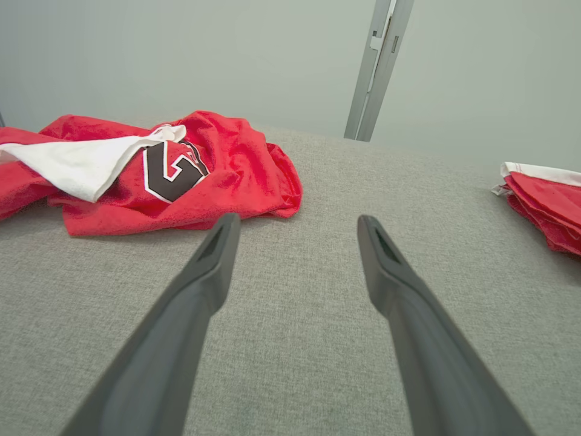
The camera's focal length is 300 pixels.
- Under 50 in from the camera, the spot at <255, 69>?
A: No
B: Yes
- B: Yes
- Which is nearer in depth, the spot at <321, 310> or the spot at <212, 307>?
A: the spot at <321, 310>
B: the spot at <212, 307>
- B: the spot at <212, 307>
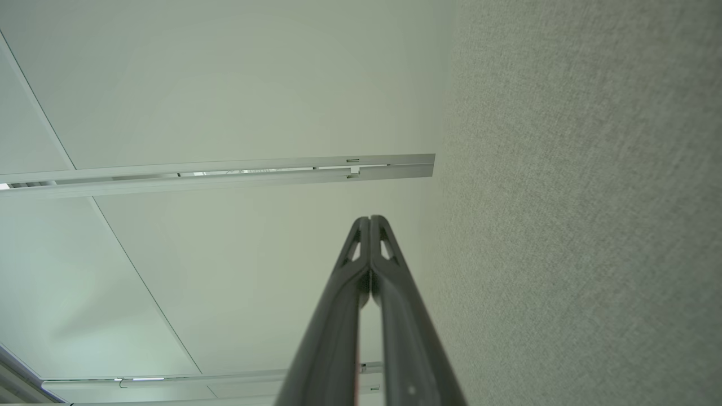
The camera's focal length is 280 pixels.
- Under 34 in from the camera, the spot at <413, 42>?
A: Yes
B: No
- A: Yes
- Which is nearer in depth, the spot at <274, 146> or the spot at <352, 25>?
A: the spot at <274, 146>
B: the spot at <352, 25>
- B: the spot at <352, 25>
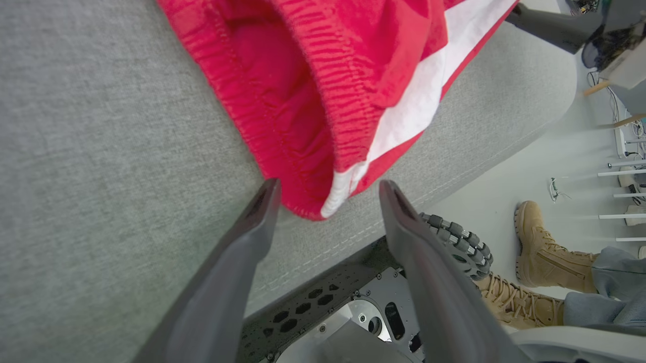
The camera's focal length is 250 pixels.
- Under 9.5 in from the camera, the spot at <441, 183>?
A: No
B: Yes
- B: Yes
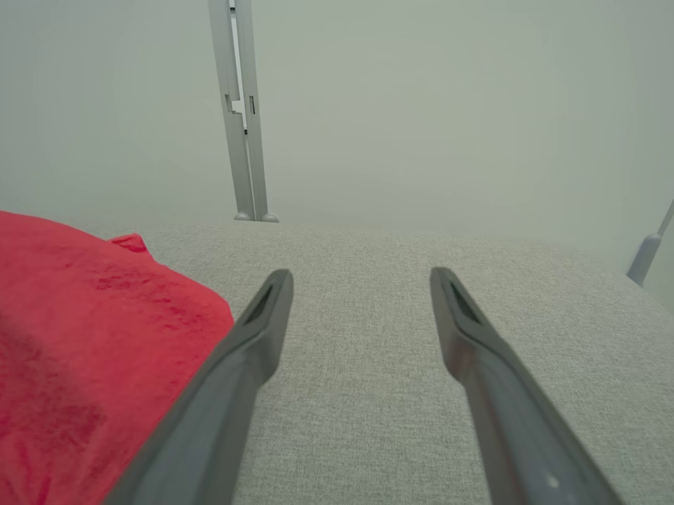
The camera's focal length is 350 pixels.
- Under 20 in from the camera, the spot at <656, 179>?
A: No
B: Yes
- A: No
